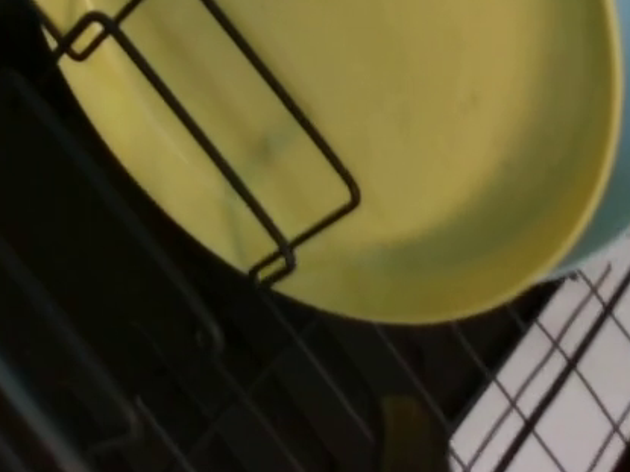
Query: How far is the spot at pixel x=419, y=102 from where the picture was taken? Measure in cm. Tell me briefly.
Result: Approximately 26.6 centimetres.
Query: What's the length of the vector from the spot at pixel x=53, y=141 to the yellow plate at x=310, y=62? Measure in cm. Tell me briefly.
Result: roughly 11.9 centimetres
Query: If I'm looking through this camera, how far away is the yellow plate at x=310, y=62? Measure in cm. Tell me briefly.
Result: Approximately 27.8 centimetres.
Query: I'm checking: the spot at pixel x=26, y=97 further than 80 centimetres from the camera? Yes or no?
Result: No.
Query: Can you tell how far the spot at pixel x=524, y=120 is from the camera? Measure in cm. Answer in a sentence.
Result: I'd say 25.2 centimetres.
Query: closest to cam between the spot at pixel x=421, y=298 and the spot at pixel x=108, y=349? Tell me briefly.
Result: The spot at pixel x=421, y=298, I think.
